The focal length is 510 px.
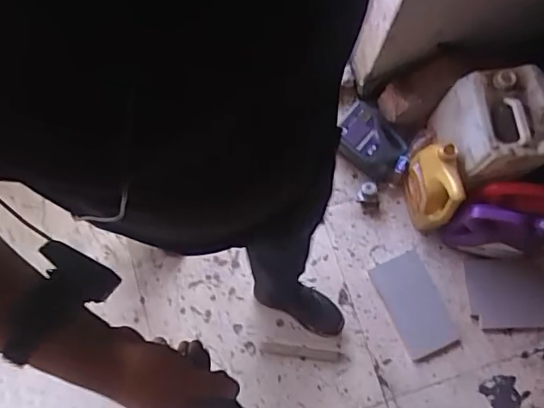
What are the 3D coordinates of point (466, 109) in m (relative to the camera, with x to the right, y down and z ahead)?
(0.472, -0.228, 1.211)

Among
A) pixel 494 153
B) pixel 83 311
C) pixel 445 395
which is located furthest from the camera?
pixel 445 395

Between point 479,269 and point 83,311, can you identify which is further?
point 479,269

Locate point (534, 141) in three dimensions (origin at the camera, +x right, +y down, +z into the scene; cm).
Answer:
(62.5, -14.8, 118.3)

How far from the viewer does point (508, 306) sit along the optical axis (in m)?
1.376

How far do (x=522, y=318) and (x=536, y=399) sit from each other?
223mm

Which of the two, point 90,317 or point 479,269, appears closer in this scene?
point 90,317

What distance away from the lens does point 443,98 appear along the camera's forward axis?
1351mm

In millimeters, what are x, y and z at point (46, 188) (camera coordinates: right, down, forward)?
(-219, -15, 500)

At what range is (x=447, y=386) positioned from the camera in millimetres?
1356

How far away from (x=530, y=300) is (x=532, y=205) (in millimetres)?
285

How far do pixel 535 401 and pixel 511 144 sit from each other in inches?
28.13

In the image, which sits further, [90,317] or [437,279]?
[437,279]

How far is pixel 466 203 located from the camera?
1266mm

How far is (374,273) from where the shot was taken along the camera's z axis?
57.14 inches

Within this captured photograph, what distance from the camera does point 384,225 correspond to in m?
1.477

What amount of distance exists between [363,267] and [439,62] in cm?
60.0

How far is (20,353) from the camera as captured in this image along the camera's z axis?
1.373 ft

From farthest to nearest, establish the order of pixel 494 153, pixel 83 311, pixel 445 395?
pixel 445 395, pixel 494 153, pixel 83 311

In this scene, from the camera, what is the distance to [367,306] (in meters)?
1.430

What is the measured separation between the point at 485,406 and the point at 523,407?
0.353 ft

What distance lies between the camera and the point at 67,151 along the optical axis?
1.679 feet

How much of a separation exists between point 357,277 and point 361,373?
262mm
